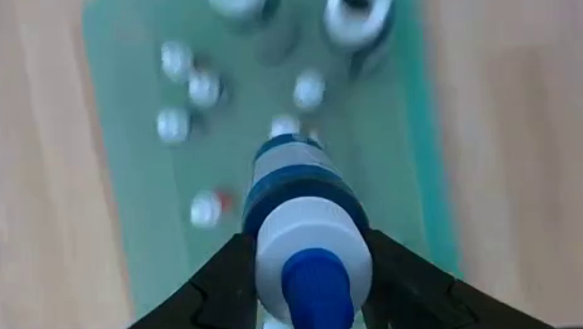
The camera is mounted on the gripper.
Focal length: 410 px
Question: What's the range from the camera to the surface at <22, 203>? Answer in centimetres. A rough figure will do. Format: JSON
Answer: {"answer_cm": 33}

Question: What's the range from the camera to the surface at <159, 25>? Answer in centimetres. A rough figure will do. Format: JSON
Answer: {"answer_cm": 31}

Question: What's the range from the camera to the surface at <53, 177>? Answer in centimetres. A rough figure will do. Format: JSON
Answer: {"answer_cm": 33}

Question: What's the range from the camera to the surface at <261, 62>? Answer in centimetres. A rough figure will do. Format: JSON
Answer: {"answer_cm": 30}

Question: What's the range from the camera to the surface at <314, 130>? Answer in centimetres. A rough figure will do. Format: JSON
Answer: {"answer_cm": 30}

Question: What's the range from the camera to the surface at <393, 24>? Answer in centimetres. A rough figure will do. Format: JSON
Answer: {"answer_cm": 29}

